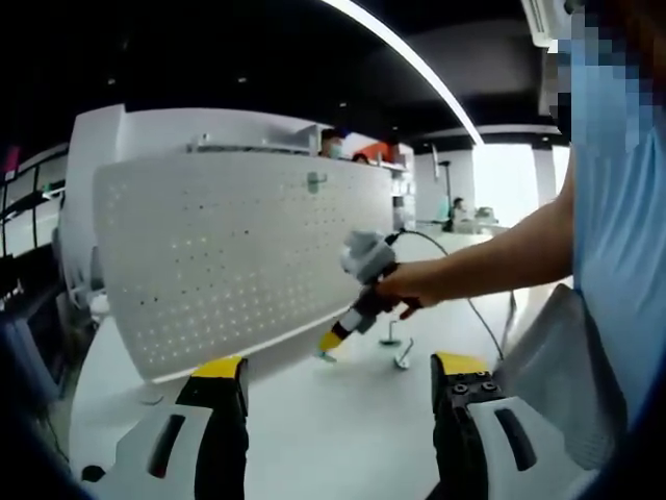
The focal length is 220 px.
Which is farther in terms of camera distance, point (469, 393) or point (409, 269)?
point (409, 269)

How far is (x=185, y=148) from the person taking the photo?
6.545 ft

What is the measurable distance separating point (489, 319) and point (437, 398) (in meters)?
0.480

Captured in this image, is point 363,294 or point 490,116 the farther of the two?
point 490,116

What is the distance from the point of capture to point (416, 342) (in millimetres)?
393

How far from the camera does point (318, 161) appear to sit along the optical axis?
445 mm

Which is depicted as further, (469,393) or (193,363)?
(193,363)

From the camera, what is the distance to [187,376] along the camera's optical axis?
0.932ft

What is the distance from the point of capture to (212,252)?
1.050 feet

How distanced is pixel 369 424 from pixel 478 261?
24.3 centimetres

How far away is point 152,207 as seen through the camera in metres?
0.238

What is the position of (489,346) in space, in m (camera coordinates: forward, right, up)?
(0.327, 0.296, -0.179)

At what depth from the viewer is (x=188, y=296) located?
0.295m

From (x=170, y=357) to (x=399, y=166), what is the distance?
15.559ft

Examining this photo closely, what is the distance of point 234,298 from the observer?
0.354 metres

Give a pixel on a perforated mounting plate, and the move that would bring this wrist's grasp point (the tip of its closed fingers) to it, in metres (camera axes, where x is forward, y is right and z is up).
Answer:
(229, 250), offset (0.216, -0.178, 0.057)

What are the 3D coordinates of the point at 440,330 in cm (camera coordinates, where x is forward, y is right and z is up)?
(41.7, 22.1, -16.3)

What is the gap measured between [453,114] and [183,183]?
15.415 feet
